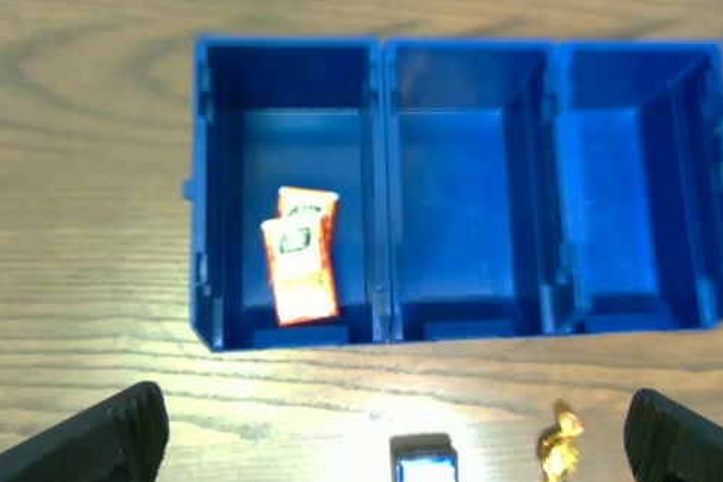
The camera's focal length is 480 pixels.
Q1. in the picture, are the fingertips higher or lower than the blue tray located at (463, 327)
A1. lower

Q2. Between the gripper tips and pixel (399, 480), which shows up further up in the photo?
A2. the gripper tips

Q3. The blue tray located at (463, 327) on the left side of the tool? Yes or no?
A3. no

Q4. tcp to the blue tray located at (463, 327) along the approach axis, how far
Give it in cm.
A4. roughly 16.7 cm

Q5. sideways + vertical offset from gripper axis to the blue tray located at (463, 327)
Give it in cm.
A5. right by 3.5 cm; down by 10.2 cm

